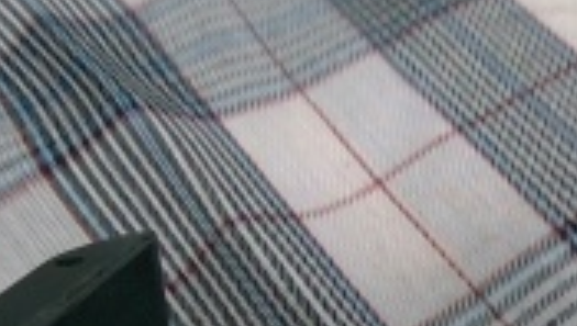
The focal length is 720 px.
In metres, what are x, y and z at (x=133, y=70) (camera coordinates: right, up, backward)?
(-0.029, 0.018, -0.151)

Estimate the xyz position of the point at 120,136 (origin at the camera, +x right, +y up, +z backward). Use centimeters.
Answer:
(-2.9, 0.4, -13.8)

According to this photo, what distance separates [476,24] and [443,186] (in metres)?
0.044

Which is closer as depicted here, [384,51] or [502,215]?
[502,215]

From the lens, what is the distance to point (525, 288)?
0.116m

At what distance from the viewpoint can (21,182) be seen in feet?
0.444

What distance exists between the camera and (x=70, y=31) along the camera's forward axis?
15.7cm

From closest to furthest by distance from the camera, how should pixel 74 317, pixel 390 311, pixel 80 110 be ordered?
pixel 74 317, pixel 390 311, pixel 80 110

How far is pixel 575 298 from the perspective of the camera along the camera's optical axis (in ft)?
0.372

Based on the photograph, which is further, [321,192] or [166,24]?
[166,24]

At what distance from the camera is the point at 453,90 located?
0.474ft

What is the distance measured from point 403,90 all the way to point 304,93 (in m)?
0.020

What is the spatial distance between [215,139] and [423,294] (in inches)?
1.96

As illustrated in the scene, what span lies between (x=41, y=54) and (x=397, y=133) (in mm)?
70

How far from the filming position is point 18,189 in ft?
0.442

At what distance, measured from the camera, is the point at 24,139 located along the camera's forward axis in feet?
0.458

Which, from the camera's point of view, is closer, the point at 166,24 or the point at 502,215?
the point at 502,215

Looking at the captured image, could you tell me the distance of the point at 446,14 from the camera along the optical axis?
15.7 cm

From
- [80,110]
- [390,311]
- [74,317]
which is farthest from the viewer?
[80,110]

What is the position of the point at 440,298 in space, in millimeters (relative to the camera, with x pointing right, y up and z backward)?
(25, -23, -117)

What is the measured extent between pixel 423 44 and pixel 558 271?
60 millimetres

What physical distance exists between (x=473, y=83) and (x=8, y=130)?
87 mm

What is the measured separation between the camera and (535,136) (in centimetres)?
13.5
